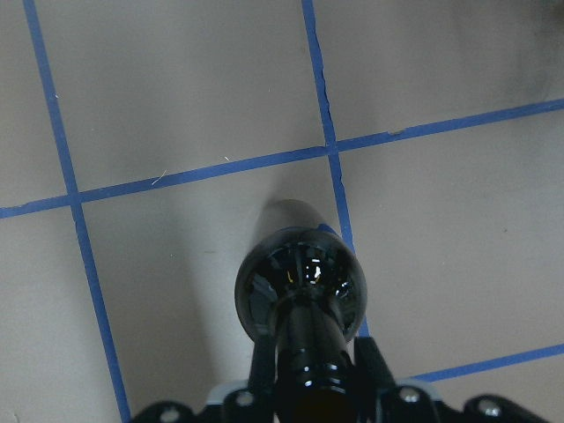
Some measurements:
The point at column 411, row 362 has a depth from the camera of 40.2cm.
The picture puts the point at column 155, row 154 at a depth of 37.4cm.
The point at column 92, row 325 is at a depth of 38.5cm.
